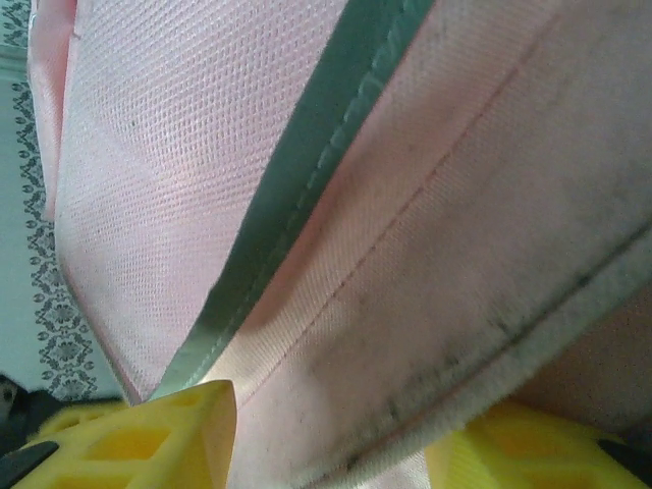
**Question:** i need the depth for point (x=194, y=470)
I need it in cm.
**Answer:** 6.4 centimeters

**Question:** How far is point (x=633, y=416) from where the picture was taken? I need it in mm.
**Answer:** 67 millimeters

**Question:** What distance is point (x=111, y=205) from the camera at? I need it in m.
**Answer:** 0.136 meters

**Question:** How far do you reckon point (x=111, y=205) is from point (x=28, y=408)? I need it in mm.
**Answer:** 142 millimeters

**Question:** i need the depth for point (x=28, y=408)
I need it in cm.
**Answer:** 20.4 centimeters

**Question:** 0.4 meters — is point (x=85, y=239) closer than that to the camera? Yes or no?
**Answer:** yes

